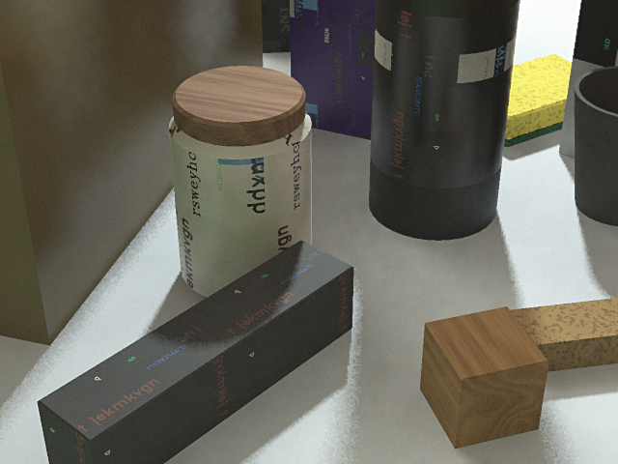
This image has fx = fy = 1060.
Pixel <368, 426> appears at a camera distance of 554 millimeters.
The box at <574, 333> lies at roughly 585 millimeters from the camera.
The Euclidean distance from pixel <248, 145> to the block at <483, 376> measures 177 millimeters.
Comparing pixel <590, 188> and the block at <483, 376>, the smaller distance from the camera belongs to the block at <483, 376>.
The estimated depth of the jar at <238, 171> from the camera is 582 millimeters.
